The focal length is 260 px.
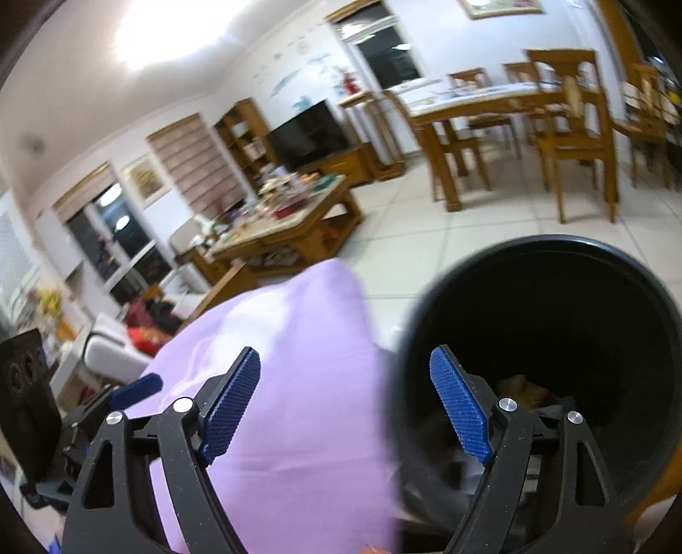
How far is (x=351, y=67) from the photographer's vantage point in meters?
2.59

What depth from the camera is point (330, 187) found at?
6.743 feet

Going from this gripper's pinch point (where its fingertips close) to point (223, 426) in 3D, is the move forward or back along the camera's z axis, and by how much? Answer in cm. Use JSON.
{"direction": "back", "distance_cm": 5.6}

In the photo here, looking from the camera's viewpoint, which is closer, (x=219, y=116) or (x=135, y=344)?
(x=135, y=344)

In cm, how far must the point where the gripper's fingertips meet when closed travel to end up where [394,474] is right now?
9.1

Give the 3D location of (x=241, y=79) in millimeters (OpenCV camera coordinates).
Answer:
(-1691, -3435, 3144)

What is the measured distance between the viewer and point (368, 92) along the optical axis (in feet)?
8.17

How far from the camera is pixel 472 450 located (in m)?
0.07

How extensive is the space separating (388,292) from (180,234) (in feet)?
10.54

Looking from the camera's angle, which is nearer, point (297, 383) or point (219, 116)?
point (297, 383)

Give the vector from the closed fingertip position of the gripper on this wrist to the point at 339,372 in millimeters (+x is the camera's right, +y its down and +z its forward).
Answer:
(-5, 39, 95)

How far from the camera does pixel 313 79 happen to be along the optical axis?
287.6cm

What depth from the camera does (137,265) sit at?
2.88 meters

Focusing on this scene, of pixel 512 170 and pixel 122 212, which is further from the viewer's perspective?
pixel 122 212

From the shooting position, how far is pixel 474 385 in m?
0.08

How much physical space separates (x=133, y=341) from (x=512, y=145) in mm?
3858

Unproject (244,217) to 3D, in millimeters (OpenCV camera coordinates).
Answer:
(-1051, -724, 2604)

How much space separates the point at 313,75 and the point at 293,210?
2.56 meters

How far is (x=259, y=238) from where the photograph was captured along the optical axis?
6.469 ft

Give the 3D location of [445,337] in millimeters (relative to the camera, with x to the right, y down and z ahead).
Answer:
(102, 52, 248)

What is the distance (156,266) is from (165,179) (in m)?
1.35

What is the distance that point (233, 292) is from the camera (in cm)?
112.7

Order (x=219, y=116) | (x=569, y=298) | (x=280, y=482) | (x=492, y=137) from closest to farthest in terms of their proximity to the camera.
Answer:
(x=280, y=482) < (x=569, y=298) < (x=492, y=137) < (x=219, y=116)

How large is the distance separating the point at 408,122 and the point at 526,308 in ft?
6.69

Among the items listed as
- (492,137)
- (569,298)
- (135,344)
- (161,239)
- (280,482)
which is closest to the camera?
(280,482)

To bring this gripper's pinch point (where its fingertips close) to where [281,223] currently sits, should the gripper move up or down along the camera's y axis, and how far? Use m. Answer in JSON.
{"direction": "up", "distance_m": 0.487}

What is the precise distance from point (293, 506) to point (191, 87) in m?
5.03
